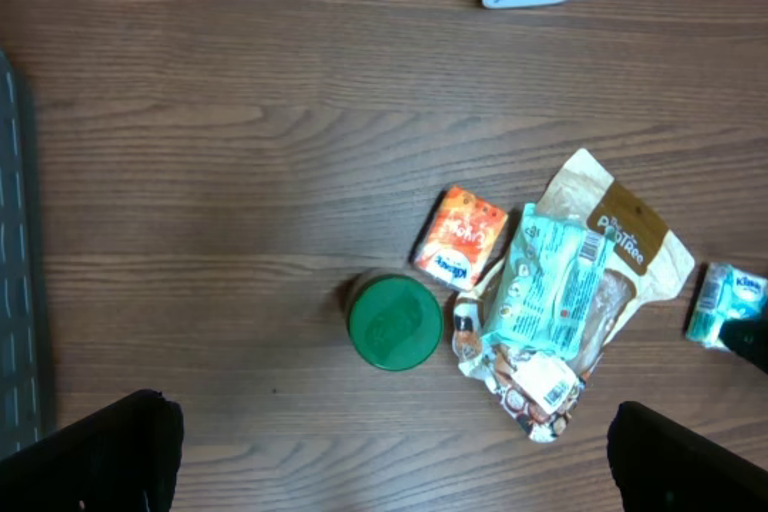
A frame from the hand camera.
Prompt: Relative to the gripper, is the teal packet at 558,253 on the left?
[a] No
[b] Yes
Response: a

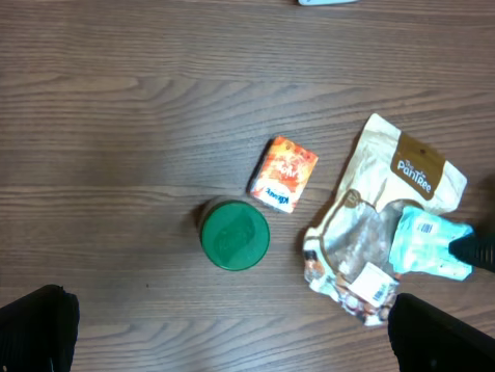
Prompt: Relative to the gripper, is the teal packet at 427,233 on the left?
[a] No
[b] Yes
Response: a

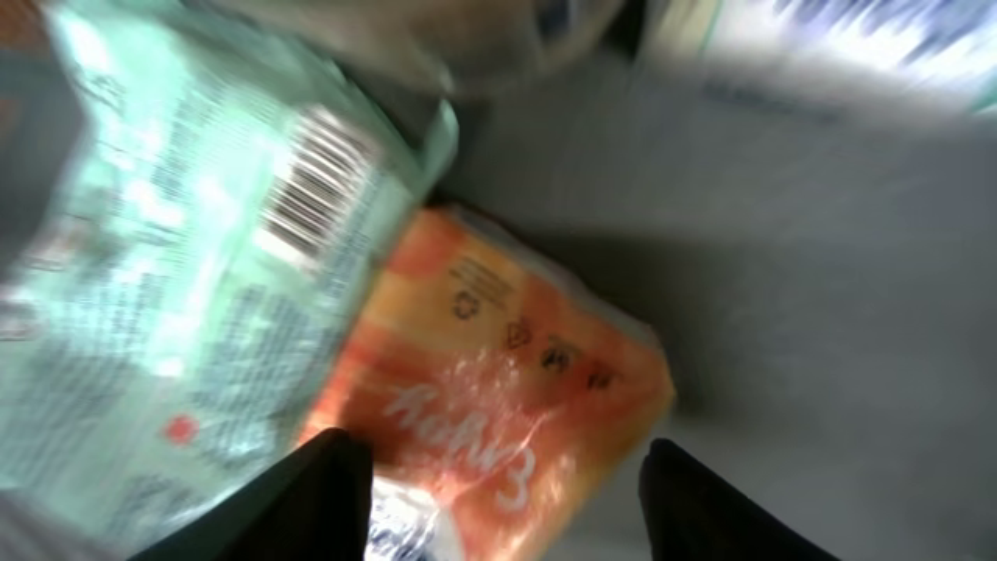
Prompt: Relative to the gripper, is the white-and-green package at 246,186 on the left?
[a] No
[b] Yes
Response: b

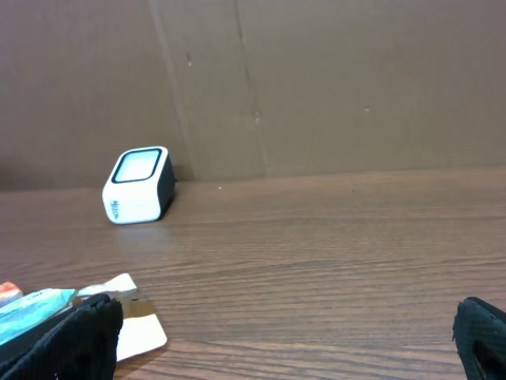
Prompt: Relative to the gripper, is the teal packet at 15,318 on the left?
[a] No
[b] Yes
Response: b

